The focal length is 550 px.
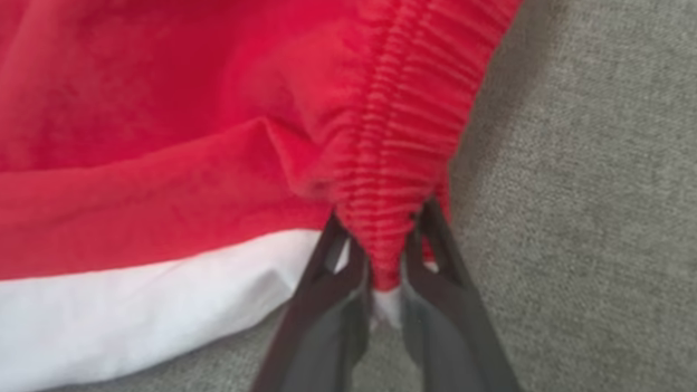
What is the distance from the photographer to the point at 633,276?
3.84 inches

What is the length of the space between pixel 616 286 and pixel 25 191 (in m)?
0.13

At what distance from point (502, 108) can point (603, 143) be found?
2.3 cm

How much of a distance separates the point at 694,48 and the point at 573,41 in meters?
0.03

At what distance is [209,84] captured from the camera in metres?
0.12

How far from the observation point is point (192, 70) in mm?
122

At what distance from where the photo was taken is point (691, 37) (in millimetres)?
113

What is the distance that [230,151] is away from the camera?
117 millimetres

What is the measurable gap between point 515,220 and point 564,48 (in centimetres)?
4.4

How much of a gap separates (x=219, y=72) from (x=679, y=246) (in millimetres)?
100

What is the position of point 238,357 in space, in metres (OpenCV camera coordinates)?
(-0.022, 0.034, 0.117)

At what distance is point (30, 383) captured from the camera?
0.12 metres

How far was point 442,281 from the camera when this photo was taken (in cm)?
8.1

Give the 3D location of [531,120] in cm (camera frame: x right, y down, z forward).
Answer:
(4.1, -1.7, 11.6)

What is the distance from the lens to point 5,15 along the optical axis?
0.14m

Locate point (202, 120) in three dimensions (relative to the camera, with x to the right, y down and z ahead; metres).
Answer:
(-0.032, -0.017, 0.125)

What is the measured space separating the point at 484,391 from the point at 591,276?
48 millimetres

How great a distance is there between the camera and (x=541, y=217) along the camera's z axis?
4.23 inches
